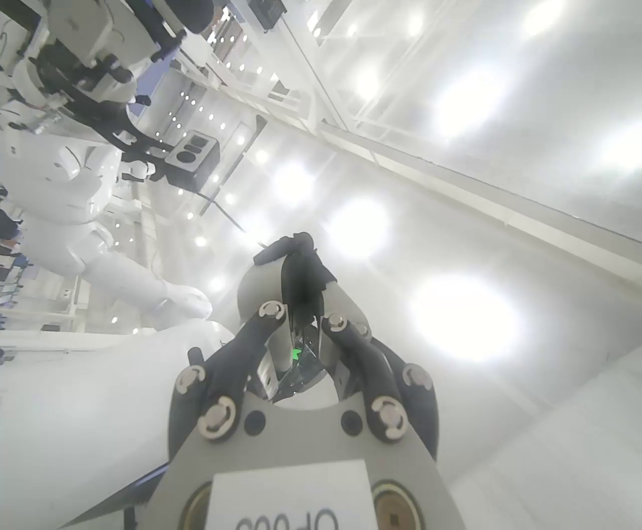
Depth estimate for pixel (494, 35), please. Measure in feet. Roughly 10.5 ft.
So how far away from us is pixel (411, 262) in this picture? Measure in feet. About 13.2 ft.
What's the z-distance of pixel (442, 57) from the camera? Measure in feet. 12.1 ft, roughly.
Could you check which is nearer to the camera, pixel (394, 58) or pixel (536, 153)? Looks like pixel (536, 153).
